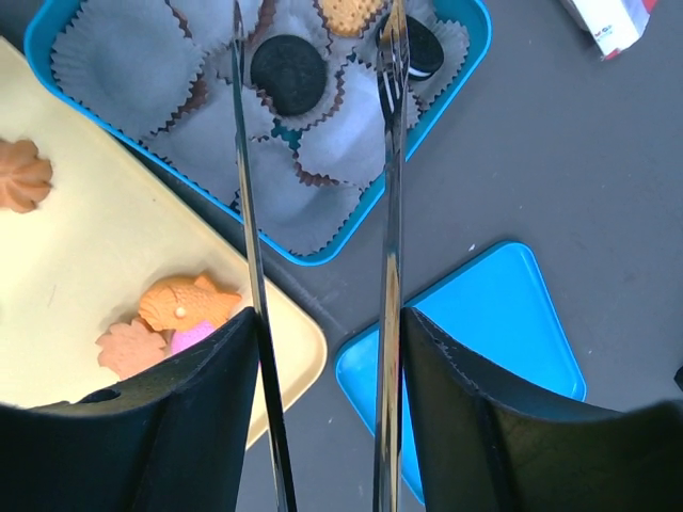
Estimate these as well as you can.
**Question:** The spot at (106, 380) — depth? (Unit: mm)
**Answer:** That's 284 mm.

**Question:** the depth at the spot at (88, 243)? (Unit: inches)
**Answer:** Somewhere near 10 in.

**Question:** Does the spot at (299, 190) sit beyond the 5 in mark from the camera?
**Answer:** Yes

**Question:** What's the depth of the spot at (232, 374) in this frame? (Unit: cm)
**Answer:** 11 cm.

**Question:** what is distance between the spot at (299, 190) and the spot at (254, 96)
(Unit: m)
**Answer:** About 0.06 m, straight-line.

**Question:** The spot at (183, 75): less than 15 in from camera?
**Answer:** Yes

